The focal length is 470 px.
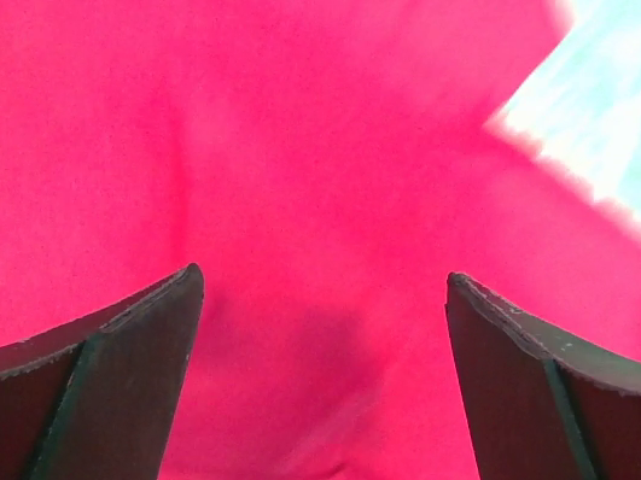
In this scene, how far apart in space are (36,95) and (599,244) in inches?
12.74

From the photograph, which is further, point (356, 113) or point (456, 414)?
point (456, 414)

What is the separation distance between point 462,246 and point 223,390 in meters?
0.147

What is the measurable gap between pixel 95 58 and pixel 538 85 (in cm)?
24.3

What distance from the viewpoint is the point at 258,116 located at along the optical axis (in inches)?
8.76

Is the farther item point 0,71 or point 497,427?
point 0,71

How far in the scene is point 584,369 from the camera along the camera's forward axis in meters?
0.073

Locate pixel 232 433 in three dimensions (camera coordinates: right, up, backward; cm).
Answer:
(-4.1, -9.0, -22.4)

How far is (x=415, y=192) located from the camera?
9.91 inches

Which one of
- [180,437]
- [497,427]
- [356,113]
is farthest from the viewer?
[356,113]

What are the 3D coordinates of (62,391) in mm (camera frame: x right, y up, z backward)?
(-43, -25, -80)

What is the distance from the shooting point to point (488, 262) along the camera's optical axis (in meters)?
0.270

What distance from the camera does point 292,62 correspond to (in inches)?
8.95

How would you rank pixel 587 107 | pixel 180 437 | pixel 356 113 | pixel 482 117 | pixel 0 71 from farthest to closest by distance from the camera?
1. pixel 587 107
2. pixel 482 117
3. pixel 356 113
4. pixel 180 437
5. pixel 0 71

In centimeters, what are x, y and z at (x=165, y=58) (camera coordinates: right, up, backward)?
(-6.9, 8.1, -21.0)

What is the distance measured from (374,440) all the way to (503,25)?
24.7cm

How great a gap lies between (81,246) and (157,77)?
80 mm

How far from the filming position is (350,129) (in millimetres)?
238

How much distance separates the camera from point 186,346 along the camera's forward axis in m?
0.141

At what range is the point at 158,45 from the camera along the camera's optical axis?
0.208 meters

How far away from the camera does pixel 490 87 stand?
10.55 inches

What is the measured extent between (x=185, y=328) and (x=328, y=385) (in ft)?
0.389

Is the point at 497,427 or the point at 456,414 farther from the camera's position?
the point at 456,414
